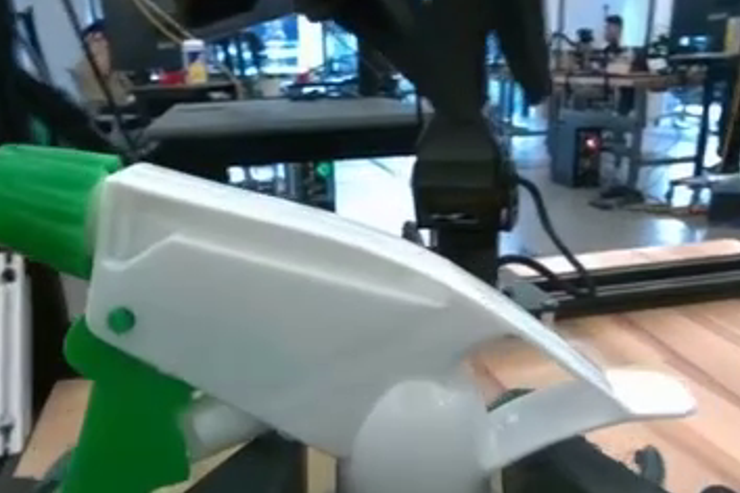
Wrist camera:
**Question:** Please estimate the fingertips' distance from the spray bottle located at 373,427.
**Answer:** 2.0 centimeters

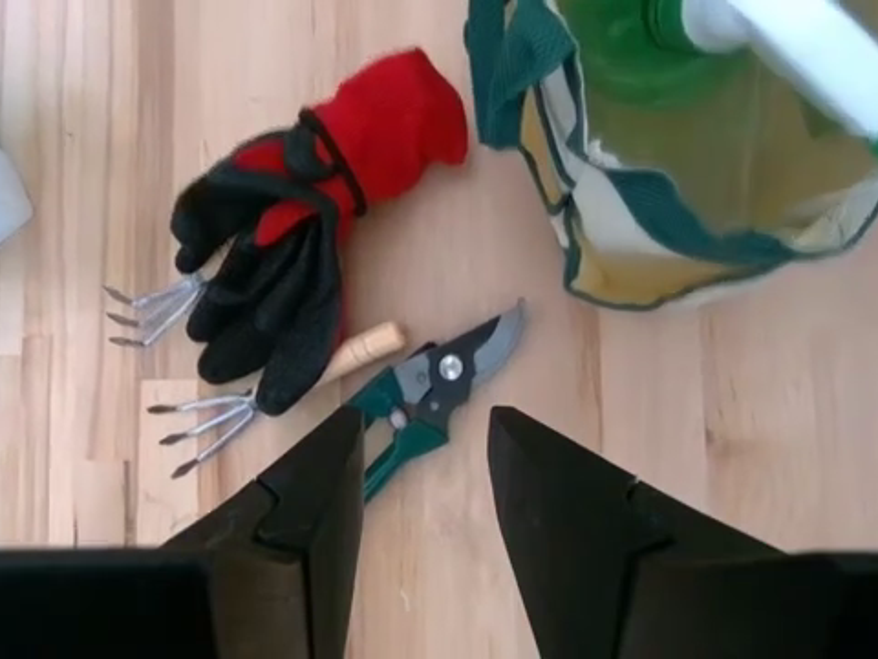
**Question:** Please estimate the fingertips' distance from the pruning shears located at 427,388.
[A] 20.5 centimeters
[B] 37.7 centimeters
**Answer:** A

